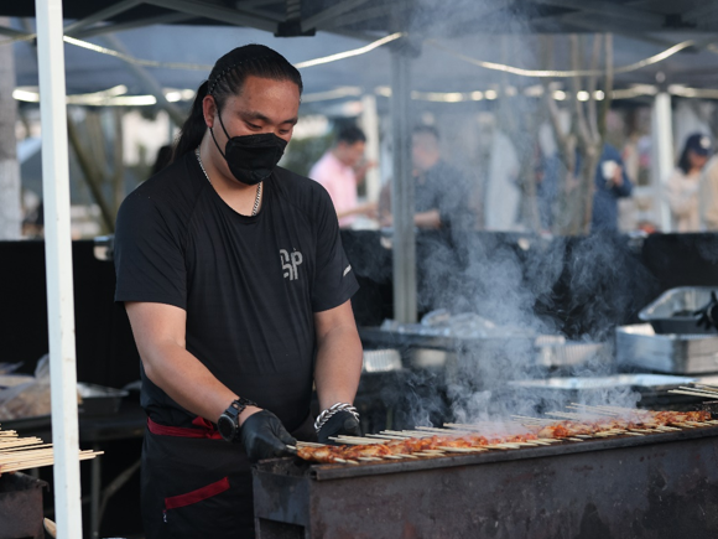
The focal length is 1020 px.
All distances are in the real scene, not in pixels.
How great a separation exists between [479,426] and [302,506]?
2.61 ft

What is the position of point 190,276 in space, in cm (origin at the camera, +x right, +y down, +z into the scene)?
(-45, 2, 269)

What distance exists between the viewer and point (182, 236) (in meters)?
2.67

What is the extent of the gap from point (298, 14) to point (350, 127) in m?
4.11

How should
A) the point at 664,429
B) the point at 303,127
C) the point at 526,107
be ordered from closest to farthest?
the point at 664,429 → the point at 526,107 → the point at 303,127

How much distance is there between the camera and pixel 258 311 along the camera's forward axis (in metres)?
2.75

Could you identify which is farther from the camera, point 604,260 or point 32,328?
point 604,260

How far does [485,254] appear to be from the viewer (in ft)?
20.5

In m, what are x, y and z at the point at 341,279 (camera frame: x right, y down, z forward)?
(-0.05, 0.03, 2.98)

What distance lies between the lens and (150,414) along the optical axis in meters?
2.84

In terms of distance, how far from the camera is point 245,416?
7.51 feet

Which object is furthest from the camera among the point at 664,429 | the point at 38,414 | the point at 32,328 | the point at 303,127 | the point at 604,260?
the point at 303,127

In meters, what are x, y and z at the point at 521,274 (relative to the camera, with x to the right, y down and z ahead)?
(0.97, 0.03, 6.08)

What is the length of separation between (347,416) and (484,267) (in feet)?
12.5

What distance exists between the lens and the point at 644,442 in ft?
7.66

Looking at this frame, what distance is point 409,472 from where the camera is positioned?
202 centimetres

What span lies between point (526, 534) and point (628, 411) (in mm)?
697

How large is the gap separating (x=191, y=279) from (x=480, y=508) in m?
1.02

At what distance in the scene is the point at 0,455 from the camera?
222 cm

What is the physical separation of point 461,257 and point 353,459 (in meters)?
4.31

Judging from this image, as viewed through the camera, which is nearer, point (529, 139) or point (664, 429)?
point (664, 429)

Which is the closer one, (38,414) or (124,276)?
(124,276)

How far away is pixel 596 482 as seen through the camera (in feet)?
7.40
